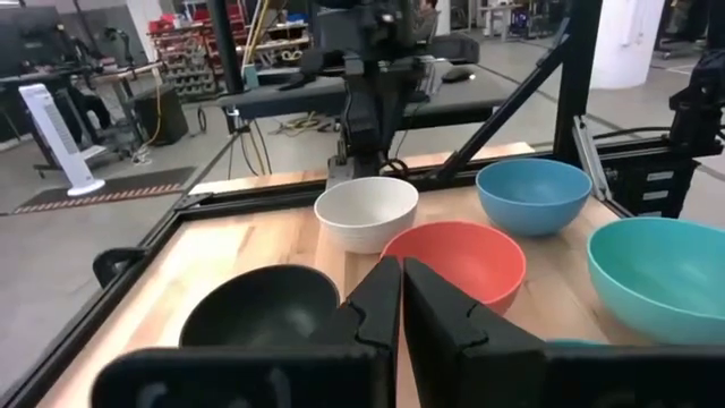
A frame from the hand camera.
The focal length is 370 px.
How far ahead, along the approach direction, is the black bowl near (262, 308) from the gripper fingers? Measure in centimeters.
Roughly 24.8 centimeters ahead of the tips.

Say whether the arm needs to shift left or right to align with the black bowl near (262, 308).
That's left.

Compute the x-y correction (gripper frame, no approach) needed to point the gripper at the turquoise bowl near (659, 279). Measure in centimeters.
Move 30.2 centimeters right and 14.9 centimeters down.

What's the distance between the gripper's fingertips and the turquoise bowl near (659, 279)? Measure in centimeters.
The turquoise bowl near (659, 279) is 41.5 centimeters away.

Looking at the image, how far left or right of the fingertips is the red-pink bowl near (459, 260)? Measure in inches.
Close to 4.0 inches right.

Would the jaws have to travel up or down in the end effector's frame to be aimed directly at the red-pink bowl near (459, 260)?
Go down.

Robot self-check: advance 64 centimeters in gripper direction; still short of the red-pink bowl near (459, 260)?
no

